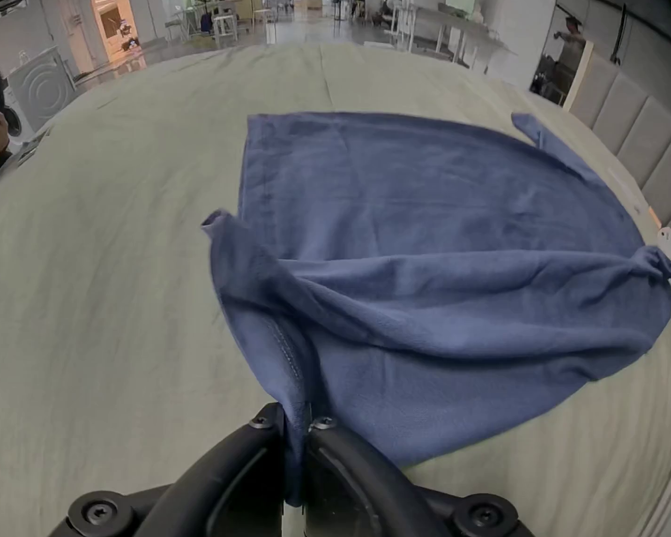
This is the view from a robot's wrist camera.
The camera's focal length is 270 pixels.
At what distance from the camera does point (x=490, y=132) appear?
Close to 306 mm.
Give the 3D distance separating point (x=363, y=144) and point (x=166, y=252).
Estimated: 207 mm.
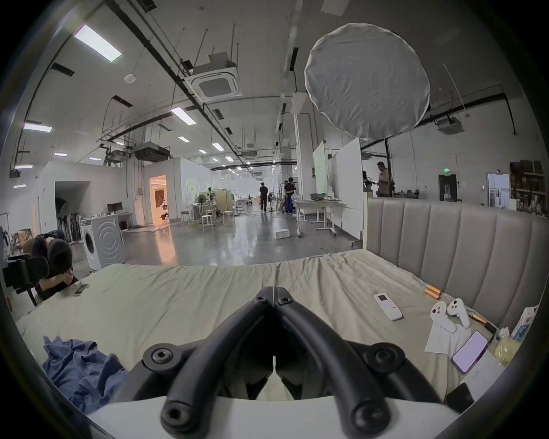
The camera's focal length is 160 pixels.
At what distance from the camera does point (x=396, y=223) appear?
Close to 676 mm.
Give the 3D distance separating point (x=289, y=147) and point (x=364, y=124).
Estimated: 6842 mm.
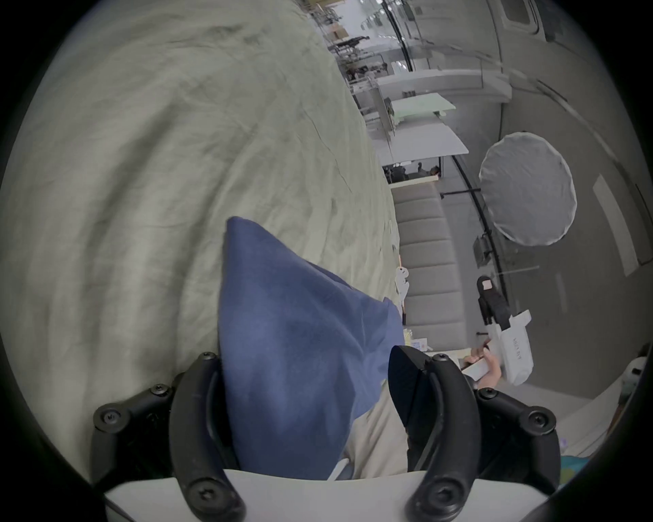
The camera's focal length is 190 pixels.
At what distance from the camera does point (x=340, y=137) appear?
Close to 313 mm.
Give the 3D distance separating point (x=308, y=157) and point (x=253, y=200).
Estimated: 104 mm.
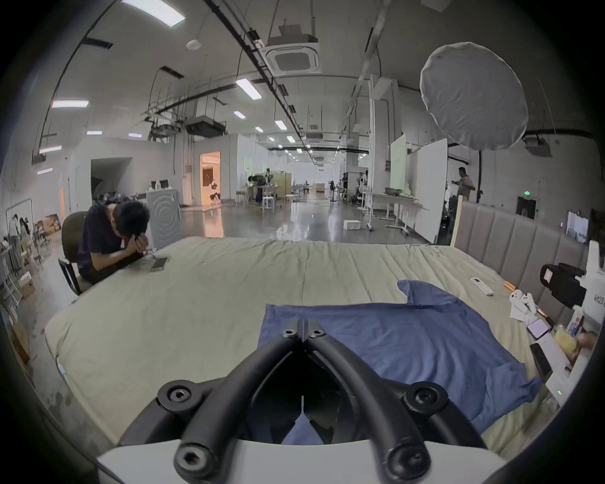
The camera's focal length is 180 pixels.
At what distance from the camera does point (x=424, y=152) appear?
Close to 2630 mm.
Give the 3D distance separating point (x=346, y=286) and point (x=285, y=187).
Estimated: 6487 mm.
